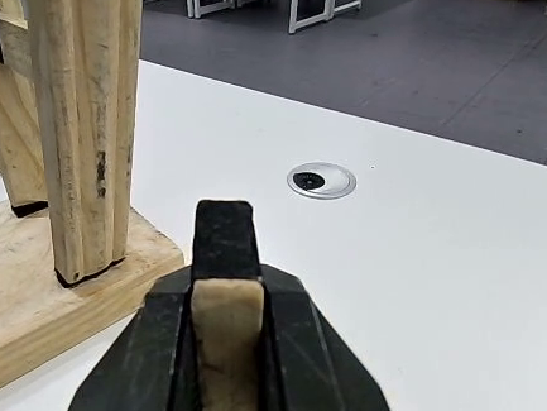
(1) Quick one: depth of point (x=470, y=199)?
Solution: 11.1 inches
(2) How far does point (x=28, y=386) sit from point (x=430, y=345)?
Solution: 7.7 inches
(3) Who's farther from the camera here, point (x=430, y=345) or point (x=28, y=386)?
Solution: Point (x=430, y=345)
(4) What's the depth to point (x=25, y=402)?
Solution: 6.2 inches
